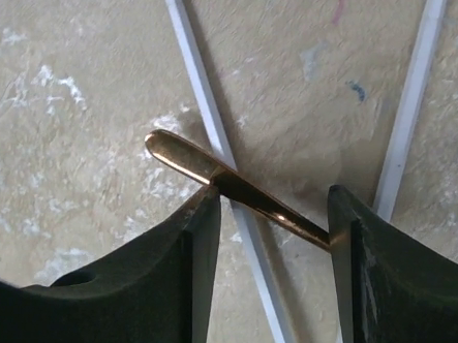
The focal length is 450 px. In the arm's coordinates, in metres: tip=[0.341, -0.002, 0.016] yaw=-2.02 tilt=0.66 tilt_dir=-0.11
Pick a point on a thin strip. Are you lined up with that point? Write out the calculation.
Thin strip: pixel (255, 254)
Going straight down, the gripper lands at: (278, 186)
Offset right in the image ≈ -0.009 m
Offset up in the image ≈ -0.028 m
Image right, in the arm's axes = (cos(yaw), sin(yaw)) = (cos(-2.02), sin(-2.02)) = (-0.434, -0.901)
Image up, in the arm's axes = (-sin(yaw), cos(yaw)) = (0.901, -0.434)
Move = offset right × image right + offset up × image up = -0.009 × (-0.434, -0.901) + (-0.028) × (0.901, -0.434) = (-0.021, 0.020) m
Goal = tip + move = (0.341, -0.002) + (-0.021, 0.020) = (0.320, 0.018) m
Distance to move = √((-0.021)² + 0.020²) = 0.029 m
Lined up (within 0.02 m)? 0.029 ≥ 0.02, so no
